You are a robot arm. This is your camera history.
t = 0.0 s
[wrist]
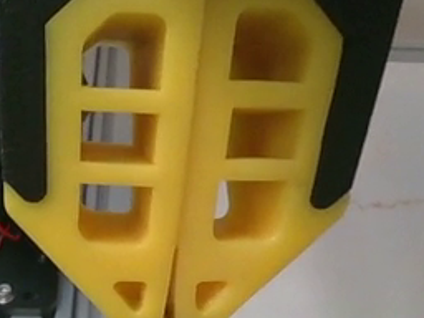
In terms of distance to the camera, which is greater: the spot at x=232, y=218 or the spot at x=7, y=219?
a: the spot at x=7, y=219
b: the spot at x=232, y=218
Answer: a
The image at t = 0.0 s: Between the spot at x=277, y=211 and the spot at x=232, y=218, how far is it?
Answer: 0.9 centimetres
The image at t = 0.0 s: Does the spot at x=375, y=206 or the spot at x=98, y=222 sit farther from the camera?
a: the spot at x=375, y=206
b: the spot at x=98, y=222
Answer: a
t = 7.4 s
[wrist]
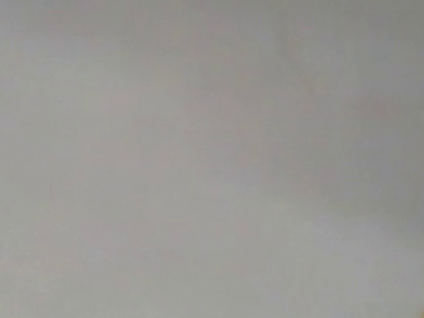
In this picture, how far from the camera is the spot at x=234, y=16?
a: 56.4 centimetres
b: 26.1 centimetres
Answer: b
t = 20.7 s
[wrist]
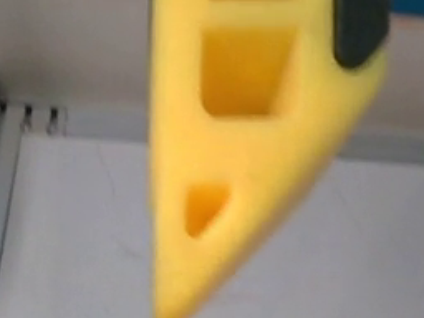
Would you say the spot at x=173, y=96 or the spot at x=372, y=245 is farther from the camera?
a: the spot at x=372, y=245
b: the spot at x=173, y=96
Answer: a
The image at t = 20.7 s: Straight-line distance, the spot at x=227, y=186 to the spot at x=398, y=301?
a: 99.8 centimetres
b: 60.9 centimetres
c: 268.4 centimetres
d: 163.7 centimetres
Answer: b
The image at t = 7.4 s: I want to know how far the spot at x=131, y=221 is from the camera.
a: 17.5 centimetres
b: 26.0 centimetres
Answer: b
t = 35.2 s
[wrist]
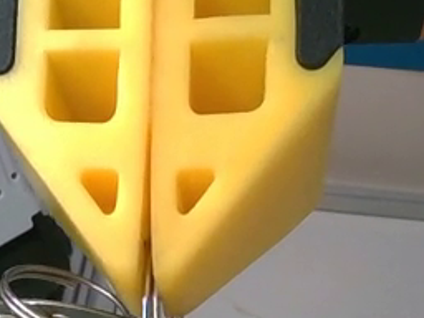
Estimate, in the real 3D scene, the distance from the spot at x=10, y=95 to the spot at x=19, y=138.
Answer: 0.6 centimetres
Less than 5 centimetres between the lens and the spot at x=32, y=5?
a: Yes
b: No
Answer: b
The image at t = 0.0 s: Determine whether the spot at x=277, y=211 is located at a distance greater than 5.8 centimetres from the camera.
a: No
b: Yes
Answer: b
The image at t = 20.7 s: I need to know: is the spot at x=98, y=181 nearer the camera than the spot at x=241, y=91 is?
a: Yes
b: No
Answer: b
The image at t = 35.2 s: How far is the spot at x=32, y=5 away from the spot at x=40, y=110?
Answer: 1.5 centimetres
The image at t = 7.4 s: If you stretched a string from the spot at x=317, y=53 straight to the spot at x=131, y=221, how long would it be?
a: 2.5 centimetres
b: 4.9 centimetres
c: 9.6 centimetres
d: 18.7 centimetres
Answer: c
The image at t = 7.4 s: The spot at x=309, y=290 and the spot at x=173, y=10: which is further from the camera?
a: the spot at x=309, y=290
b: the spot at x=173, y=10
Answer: b
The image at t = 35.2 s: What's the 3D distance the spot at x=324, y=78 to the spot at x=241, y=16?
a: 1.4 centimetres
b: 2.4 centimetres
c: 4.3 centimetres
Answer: a
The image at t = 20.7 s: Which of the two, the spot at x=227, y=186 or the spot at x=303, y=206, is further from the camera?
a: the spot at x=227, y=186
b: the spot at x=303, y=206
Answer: b
